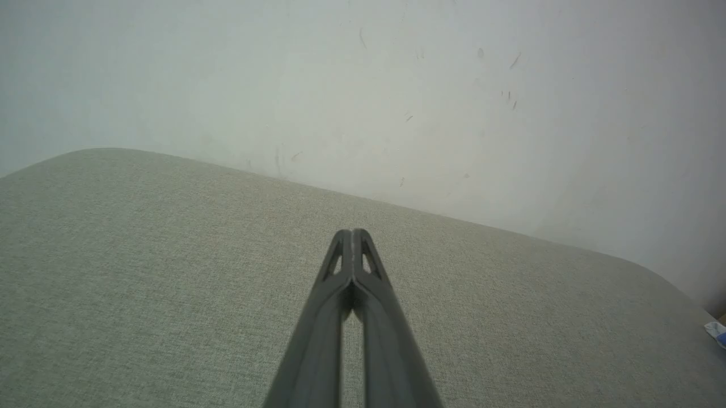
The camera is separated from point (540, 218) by 62.3 cm.
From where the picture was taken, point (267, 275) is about 23.7 cm away.
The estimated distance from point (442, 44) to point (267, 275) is 44.6 cm.
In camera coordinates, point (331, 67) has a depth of 48.7 cm.
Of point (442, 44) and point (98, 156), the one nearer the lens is point (98, 156).
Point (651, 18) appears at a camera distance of 42.9 cm.
